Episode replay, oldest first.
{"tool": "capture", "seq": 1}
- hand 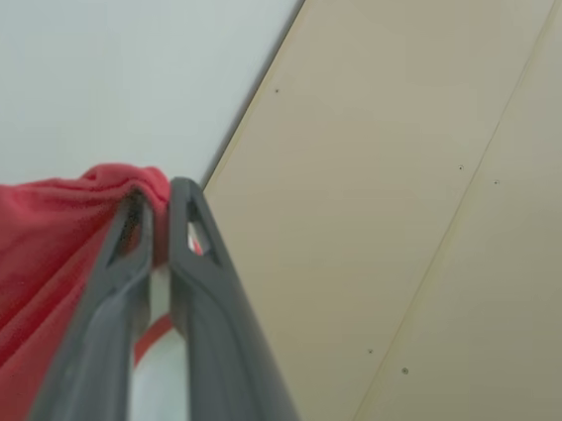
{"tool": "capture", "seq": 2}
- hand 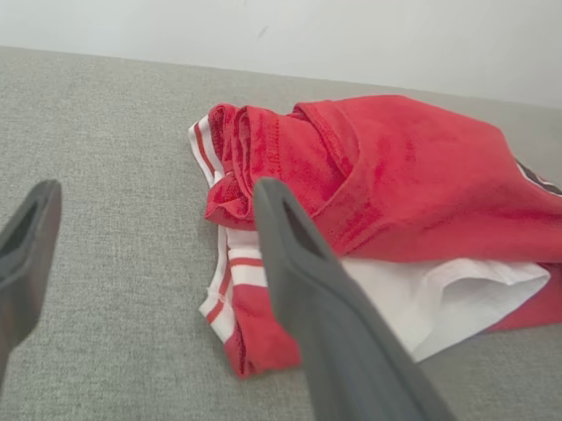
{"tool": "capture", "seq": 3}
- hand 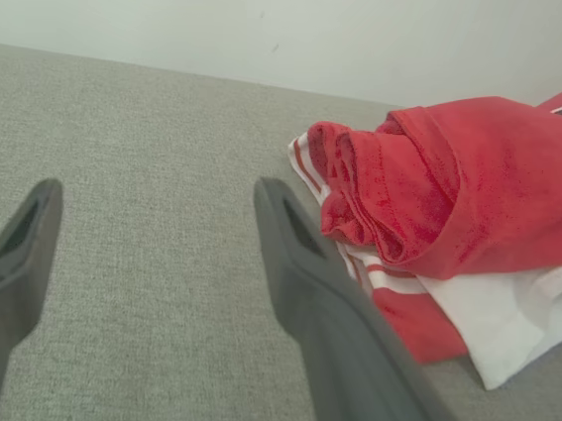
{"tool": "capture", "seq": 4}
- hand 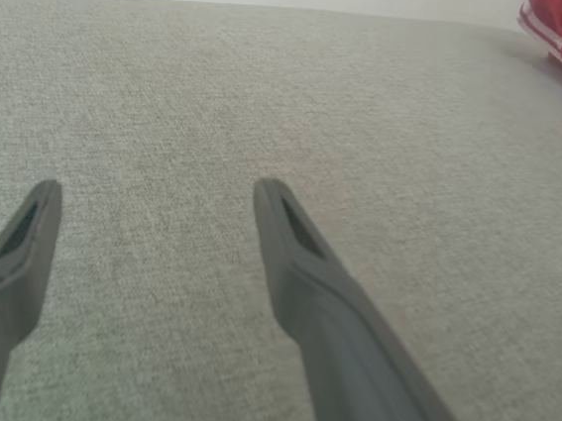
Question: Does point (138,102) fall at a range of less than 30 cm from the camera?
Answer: yes

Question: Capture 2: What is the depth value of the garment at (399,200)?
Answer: The garment at (399,200) lies at roughly 25.6 cm from the camera.

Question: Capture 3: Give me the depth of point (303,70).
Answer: The camera is separated from point (303,70) by 70.0 cm.

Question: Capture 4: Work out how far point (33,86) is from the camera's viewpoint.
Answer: The camera sees point (33,86) at a depth of 17.6 cm.

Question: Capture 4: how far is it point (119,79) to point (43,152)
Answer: Point (119,79) and point (43,152) sit about 6.7 cm from each other.

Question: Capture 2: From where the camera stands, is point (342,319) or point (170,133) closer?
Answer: Looking at point (342,319) and point (170,133), what sits nearer the lens is point (342,319).

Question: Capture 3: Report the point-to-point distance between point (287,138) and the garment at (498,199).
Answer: The estimated distance from the garment at (498,199) to point (287,138) is 16.3 cm.

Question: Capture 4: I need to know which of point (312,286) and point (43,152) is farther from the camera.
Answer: As for point (312,286) and point (43,152), the farther away is point (43,152).

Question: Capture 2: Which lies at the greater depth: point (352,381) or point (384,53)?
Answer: Of point (352,381) and point (384,53), the one farther from the camera is point (384,53).

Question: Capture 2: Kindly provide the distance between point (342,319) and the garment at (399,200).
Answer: The Euclidean distance from point (342,319) to the garment at (399,200) measures 18.4 cm.

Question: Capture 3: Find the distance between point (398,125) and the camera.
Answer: As far as I can tell, point (398,125) is 31.0 cm from the camera.

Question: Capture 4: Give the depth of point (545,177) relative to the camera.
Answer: The camera sees point (545,177) at a depth of 27.5 cm.

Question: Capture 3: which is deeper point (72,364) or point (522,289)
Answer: Of the two, point (72,364) and point (522,289), the farther is point (522,289).

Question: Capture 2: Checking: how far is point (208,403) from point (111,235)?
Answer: The actual distance between point (208,403) and point (111,235) is close to 9.7 cm.

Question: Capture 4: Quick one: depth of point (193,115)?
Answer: Point (193,115) lies at roughly 20.0 cm from the camera.

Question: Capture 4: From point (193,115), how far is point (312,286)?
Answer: Between point (193,115) and point (312,286), the distance is 13.5 cm.

